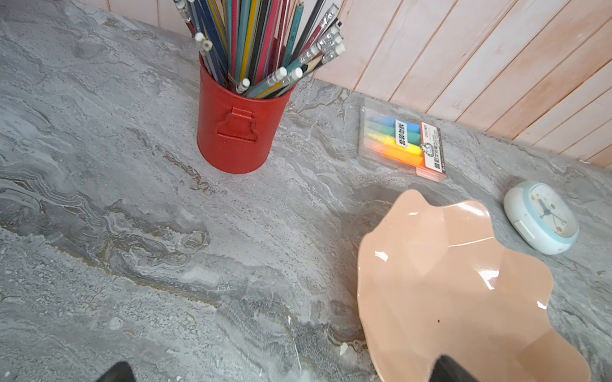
Depth-wise, the spot at x=392, y=60 exceeds the spot at x=265, y=63 by 0.219 meters.
Depth-wise, the spot at x=331, y=135 exceeds the spot at x=167, y=375 by 0.201 meters.
Depth-wise, the spot at x=553, y=266 exceeds the spot at x=261, y=18 by 0.217 meters.
distance from the spot at x=265, y=63 to the spot at x=392, y=60 is roughly 0.293 meters
